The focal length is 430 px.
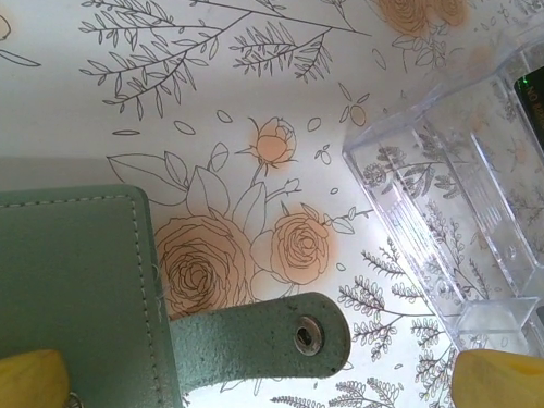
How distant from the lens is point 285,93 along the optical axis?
0.531ft

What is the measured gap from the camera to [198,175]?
0.137 m

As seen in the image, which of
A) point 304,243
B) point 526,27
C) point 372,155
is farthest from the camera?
point 526,27

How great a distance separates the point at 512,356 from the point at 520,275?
131 mm

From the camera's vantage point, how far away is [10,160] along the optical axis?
4.26 inches

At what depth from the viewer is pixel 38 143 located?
112mm

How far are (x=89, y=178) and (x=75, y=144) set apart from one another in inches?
0.41

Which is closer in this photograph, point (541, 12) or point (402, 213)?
point (402, 213)

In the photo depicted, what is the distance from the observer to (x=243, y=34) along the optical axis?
6.10 inches

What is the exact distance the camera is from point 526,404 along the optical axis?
0.072m

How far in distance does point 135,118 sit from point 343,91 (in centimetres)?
9.0

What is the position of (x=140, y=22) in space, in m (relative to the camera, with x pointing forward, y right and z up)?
(0.133, -0.041, 0.057)

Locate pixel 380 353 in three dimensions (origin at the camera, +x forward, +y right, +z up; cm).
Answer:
(17.0, 4.4, -6.0)

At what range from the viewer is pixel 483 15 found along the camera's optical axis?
255mm

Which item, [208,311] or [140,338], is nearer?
[140,338]

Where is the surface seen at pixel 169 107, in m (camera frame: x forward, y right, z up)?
(0.135, -0.033, 0.031)

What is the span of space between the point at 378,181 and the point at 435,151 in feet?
0.149

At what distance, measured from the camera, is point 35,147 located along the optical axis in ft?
0.367

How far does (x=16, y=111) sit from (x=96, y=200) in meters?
0.035

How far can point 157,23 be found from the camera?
0.137 meters

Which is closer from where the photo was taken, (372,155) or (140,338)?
(140,338)

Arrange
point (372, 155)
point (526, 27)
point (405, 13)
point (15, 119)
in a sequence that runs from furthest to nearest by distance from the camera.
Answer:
point (526, 27) → point (405, 13) → point (372, 155) → point (15, 119)

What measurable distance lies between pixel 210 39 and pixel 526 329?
0.621 feet
